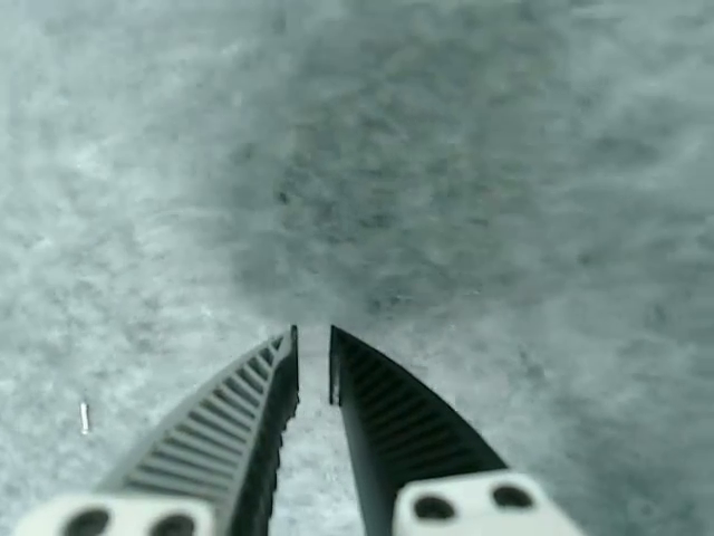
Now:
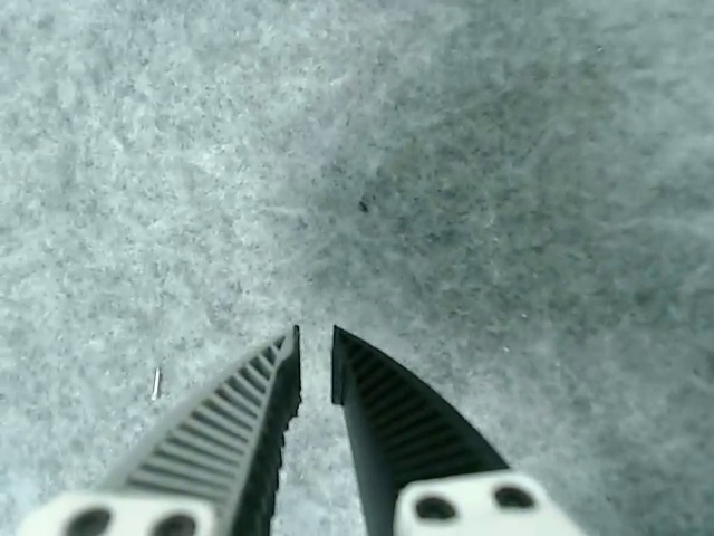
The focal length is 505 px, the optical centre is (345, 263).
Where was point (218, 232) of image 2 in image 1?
[116, 245]
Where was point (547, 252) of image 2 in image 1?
[488, 225]
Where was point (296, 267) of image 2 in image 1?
[215, 272]
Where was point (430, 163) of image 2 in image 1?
[350, 139]
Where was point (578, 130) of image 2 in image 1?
[517, 85]
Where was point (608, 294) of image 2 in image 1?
[553, 260]
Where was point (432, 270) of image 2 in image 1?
[366, 258]
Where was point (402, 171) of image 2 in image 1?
[318, 151]
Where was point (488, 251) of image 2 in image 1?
[424, 231]
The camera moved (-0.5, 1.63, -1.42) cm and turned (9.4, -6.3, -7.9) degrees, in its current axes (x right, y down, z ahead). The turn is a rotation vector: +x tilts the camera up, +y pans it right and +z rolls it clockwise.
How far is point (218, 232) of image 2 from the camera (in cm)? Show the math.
Same point in image 1: (116, 245)
Lens distortion: small
Corrected for the turn = (116, 245) rotated by (-9.4, 6.3, 7.9) degrees = (178, 301)
Parallax in y = 301 - 232 = 69 px
Pixels from centre = 301 - 263 = 38 px
Depth = (focal length * move down - pixels from centre * move ahead) / parallax = (505 * 1.63 - 38 * (-1.42)) / 69 = (823.15 - (-53.96)) / 69 = 877.11 / 69 = 12.7 cm
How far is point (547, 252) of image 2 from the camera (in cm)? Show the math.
Same point in image 1: (488, 225)
Lens distortion: small
Corrected for the turn = (488, 225) rotated by (-9.4, 6.3, 7.9) degrees = (549, 333)
Parallax in y = 333 - 252 = 81 px
Pixels from centre = 333 - 263 = 70 px
Depth = (focal length * move down - pixels from centre * move ahead) / parallax = (505 * 1.63 - 70 * (-1.42)) / 81 = (823.15 - (-99.4)) / 81 = 922.55 / 81 = 11.4 cm
